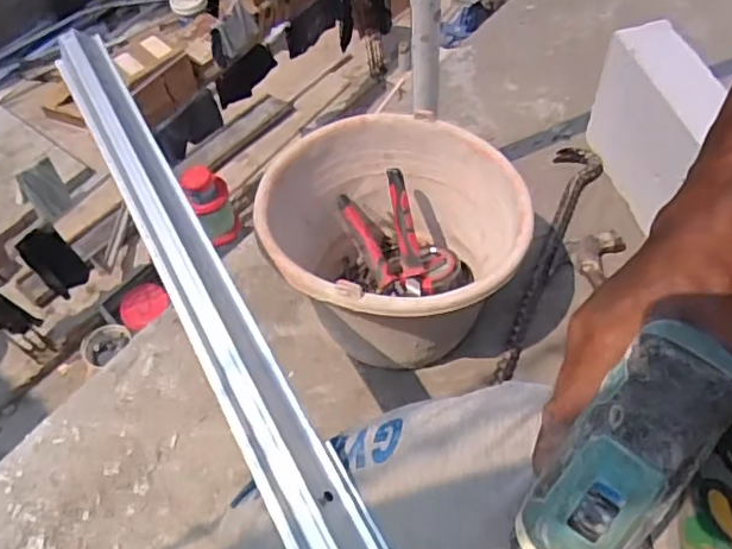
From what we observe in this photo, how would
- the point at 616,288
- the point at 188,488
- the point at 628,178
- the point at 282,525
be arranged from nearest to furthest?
the point at 616,288, the point at 282,525, the point at 188,488, the point at 628,178

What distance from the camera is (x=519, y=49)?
1.13m

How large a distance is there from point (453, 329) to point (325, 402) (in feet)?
0.57

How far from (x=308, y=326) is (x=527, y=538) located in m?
0.58

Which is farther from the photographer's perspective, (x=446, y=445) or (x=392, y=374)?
(x=392, y=374)

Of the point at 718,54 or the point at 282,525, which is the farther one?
the point at 718,54

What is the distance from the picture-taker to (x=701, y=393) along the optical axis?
253 millimetres

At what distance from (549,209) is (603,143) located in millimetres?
130

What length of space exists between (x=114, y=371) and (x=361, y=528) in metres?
0.51

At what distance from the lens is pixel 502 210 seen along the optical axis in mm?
741

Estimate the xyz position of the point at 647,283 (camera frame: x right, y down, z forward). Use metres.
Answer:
(0.135, 0.004, 0.322)

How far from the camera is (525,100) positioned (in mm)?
1070

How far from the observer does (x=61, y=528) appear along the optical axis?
75.1cm

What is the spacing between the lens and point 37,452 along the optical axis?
2.620 feet

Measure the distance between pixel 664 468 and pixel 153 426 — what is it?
0.65 m

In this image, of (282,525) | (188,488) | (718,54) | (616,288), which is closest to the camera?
(616,288)

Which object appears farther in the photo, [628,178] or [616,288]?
[628,178]

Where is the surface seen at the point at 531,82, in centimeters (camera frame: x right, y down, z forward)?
(27.2, -31.5, 108.6)

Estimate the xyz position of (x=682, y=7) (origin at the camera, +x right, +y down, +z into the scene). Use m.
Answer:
(0.551, -0.464, 1.134)

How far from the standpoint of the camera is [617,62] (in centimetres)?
83.4

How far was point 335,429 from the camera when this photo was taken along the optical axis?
79.2 cm

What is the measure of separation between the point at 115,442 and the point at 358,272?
1.131 ft

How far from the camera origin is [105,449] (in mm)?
791
